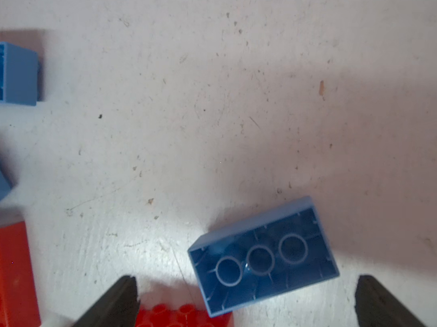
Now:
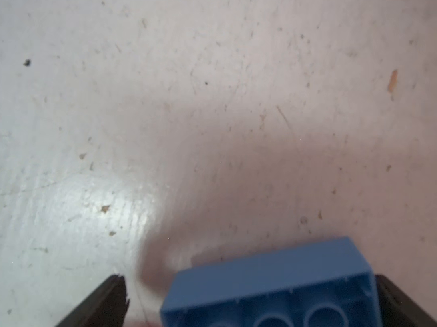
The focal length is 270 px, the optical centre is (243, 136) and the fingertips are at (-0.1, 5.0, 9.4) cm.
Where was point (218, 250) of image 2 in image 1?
[225, 220]
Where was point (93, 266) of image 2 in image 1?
[145, 242]
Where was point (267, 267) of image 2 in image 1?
[255, 221]
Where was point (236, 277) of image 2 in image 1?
[235, 229]
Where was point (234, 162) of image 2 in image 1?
[228, 158]
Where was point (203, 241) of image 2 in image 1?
[215, 213]
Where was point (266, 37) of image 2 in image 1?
[237, 76]
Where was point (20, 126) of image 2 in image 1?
[97, 155]
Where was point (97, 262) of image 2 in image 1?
[148, 239]
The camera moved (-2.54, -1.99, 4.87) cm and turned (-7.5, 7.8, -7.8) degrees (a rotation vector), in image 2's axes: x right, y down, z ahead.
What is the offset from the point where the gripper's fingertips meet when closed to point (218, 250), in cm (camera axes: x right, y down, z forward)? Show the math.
Same point in image 1: (225, 220)
Lens distortion: small
With the camera's turn undone = (225, 220) rotated by (7.5, -7.8, 7.8) degrees = (180, 178)
Disparity in y = 178 − 250 = -72 px
Pixels from centre = 178 − 136 = 42 px
Depth = (focal length × move down − pixels from centre × move ahead) ÷ disparity = (270 × (-1.99) − 42 × 4.87) ÷ (-72) = (-537.3 − 204.54) ÷ (-72) = -741.84 ÷ (-72) = 10.3 cm
Right of the camera ≈ -1.0 cm
Down from the camera ≈ 4.1 cm
From the fingertips = (right, down, depth) − fingertips = (-1.0, 4.1, 10.3) − (-0.1, 5.0, 9.4) = (-0.9, -0.9, 0.9) cm
Is that point where the fingertips would close? maybe
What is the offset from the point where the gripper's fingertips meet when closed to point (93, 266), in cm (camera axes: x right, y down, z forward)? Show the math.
Same point in image 1: (145, 242)
Lens distortion: small
With the camera's turn undone = (145, 242) rotated by (7.5, -7.8, 7.8) degrees = (94, 192)
Disparity in y = 192 − 266 = -74 px
Pixels from centre = 192 − 136 = 56 px
Depth = (focal length × move down − pixels from centre × move ahead) ÷ disparity = (270 × (-1.99) − 56 × 4.87) ÷ (-74) = (-537.3 − 272.72) ÷ (-74) = -810.02 ÷ (-74) = 10.9 cm
Right of the camera ≈ -6.1 cm
Down from the camera ≈ 4.9 cm
From the fingertips = (right, down, depth) − fingertips = (-6.1, 4.9, 10.9) − (-0.1, 5.0, 9.4) = (-6.0, -0.1, 1.5) cm
Is that point where the fingertips would close? no
